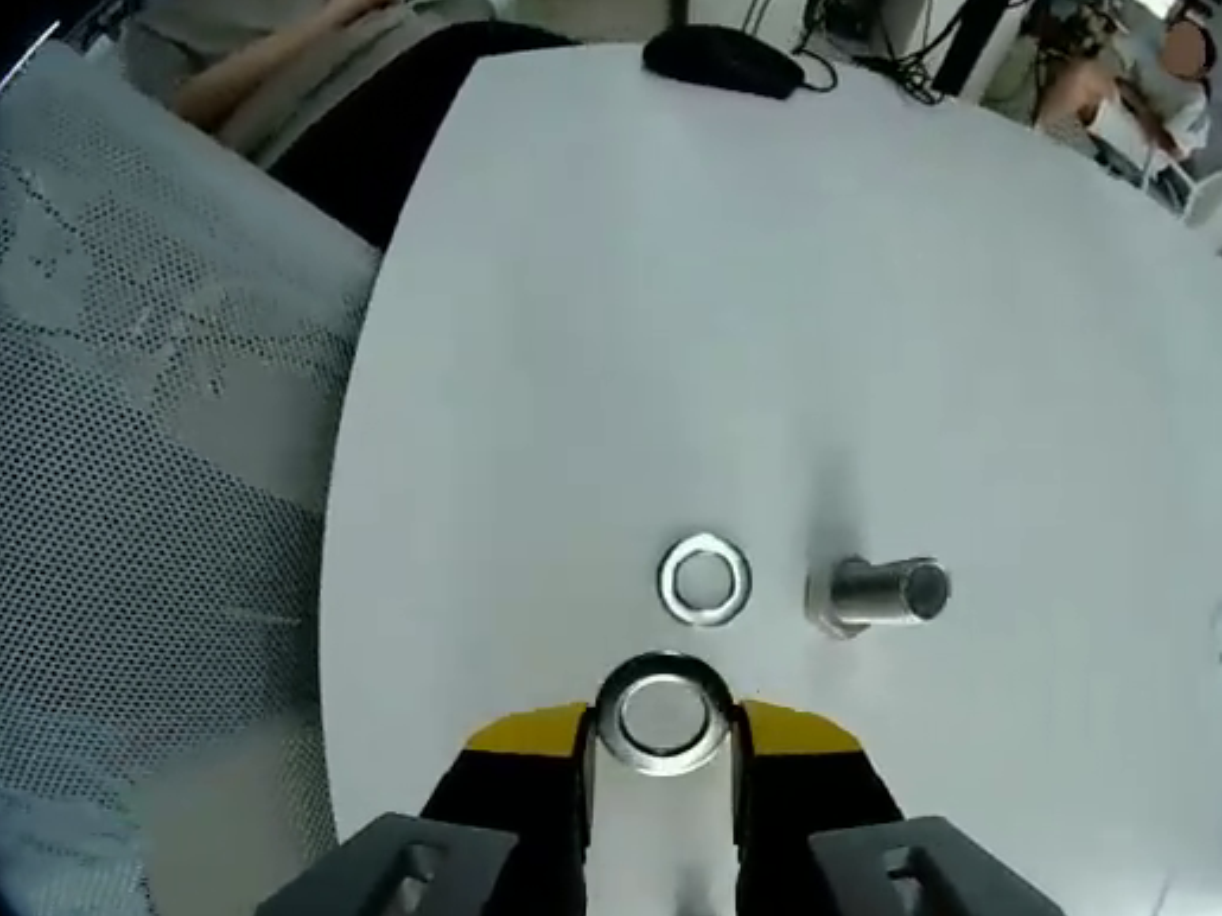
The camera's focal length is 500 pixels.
Which of the black mouse or the washer @ column 696, row 544 sits with a smaller gap to the image's upper border? the black mouse
If you scatter-plot the objects' pixel coordinates on matplotlib's default y-up axes without inverting them, which of the black mouse or the washer @ column 696, row 544 is plotted lower? the black mouse
